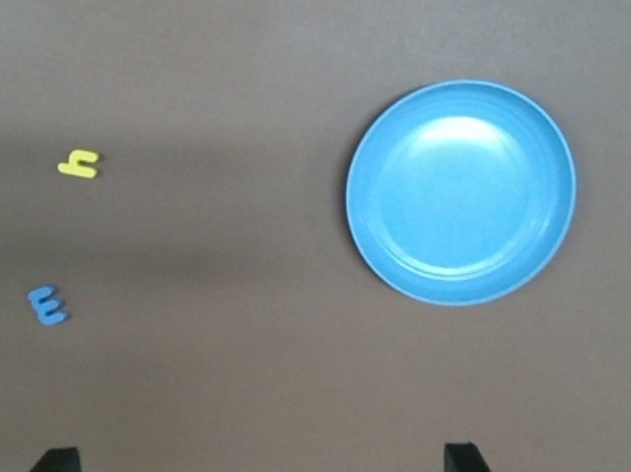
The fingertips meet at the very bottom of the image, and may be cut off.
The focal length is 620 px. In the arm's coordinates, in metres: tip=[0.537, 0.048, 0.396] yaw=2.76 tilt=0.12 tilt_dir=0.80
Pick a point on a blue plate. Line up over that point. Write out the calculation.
Blue plate: at (463, 186)
Where the gripper would land: (309, 194)
Error right in the picture ≈ 0.136 m
Error up in the picture ≈ 0.007 m
Picture right, in the arm's axes = (cos(yaw), sin(yaw)) = (cos(2.76), sin(2.76)) = (-0.928, 0.372)
Picture up, in the arm's axes = (-sin(yaw), cos(yaw)) = (-0.372, -0.928)
Move = error right * picture right + error up * picture up = 0.136 * (-0.928, 0.372) + 0.007 * (-0.372, -0.928) = (-0.129, 0.044) m
Goal = tip + move = (0.537, 0.048) + (-0.129, 0.044) = (0.408, 0.092) m
Distance to move = sqrt((-0.129)^2 + 0.044^2) = 0.136 m
Lined up to begin with (within 0.02 m)? 0.136 >= 0.02, so no
